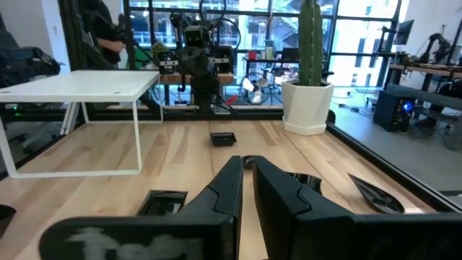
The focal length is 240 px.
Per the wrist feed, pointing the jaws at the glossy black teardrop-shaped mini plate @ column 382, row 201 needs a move down.
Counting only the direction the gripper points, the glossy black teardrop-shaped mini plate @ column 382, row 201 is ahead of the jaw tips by 21.1 cm.
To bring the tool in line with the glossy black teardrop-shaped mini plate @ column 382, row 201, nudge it right.
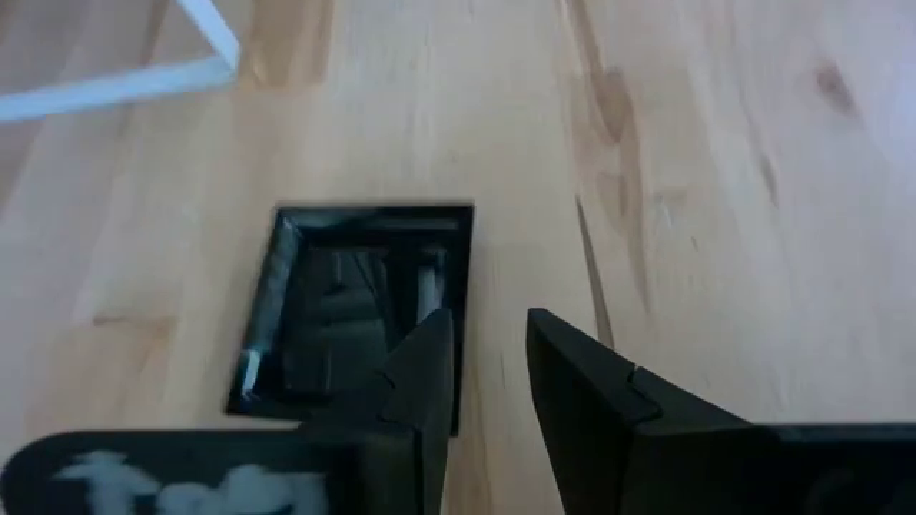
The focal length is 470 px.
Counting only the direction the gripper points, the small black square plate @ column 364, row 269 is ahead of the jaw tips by 3.2 cm.
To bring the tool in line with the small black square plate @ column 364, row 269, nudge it left.
